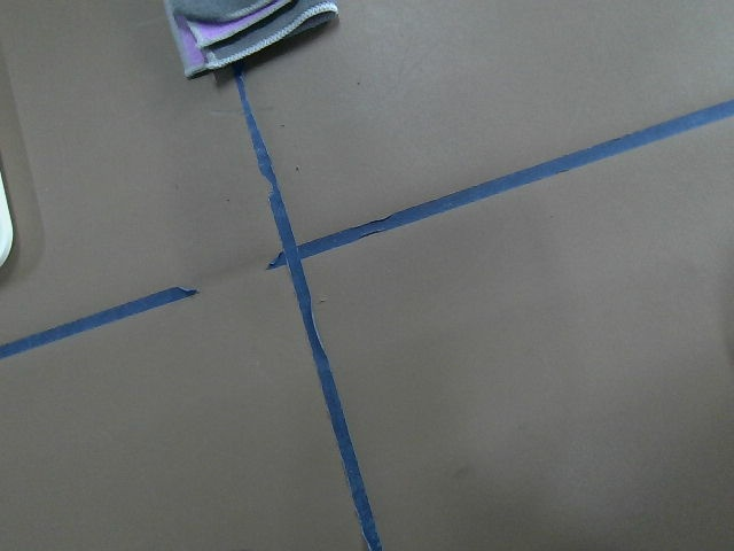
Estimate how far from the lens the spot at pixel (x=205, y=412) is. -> 368 mm
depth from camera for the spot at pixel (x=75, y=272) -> 390 mm
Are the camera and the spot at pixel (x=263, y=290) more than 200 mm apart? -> Yes
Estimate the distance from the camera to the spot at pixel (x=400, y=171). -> 364 mm
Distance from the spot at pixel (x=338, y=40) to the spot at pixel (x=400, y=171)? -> 106 mm
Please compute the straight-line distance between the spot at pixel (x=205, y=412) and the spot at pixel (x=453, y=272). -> 196 mm
